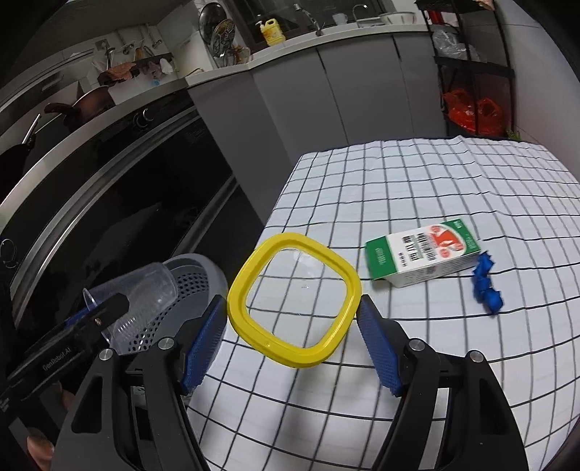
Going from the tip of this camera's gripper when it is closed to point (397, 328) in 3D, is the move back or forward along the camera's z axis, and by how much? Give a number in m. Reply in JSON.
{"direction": "back", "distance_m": 0.046}

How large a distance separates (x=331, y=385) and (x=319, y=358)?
0.09 meters

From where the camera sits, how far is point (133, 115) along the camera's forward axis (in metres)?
0.38

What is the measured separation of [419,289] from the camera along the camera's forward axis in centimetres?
19.6

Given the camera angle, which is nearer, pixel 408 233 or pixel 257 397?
pixel 257 397

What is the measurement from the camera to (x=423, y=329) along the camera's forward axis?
16.8 centimetres

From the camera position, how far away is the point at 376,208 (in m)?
0.30

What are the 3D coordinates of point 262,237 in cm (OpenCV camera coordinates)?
(-4.4, -1.5, 34.3)

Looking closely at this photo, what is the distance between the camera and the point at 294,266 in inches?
11.00

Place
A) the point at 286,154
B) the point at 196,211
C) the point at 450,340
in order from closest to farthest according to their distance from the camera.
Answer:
the point at 450,340, the point at 196,211, the point at 286,154

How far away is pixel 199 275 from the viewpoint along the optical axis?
37.3cm

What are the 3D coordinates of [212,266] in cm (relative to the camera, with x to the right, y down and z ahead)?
(-11.3, 2.7, 30.4)

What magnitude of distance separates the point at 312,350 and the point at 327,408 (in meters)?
0.10

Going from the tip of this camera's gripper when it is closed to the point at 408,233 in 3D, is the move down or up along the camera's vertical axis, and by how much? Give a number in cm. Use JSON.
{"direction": "up", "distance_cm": 5.1}

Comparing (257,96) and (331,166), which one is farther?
(257,96)

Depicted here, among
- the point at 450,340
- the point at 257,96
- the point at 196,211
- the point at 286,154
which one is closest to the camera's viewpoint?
the point at 450,340

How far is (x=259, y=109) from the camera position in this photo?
3.021 ft

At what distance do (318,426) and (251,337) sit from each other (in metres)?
0.12

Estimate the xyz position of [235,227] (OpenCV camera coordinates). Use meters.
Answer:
(-0.199, -0.070, 0.771)

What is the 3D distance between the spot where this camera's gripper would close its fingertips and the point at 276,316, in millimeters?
117

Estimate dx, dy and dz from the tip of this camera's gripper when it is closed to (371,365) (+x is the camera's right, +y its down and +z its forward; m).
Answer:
(0.069, 0.066, 0.036)

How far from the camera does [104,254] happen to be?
13.87 inches

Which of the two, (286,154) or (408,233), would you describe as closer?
(408,233)

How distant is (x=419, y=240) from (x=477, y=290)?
0.08m

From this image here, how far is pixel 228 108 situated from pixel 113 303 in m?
0.84

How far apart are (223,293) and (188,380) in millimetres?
212

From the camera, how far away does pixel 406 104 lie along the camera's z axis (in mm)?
777
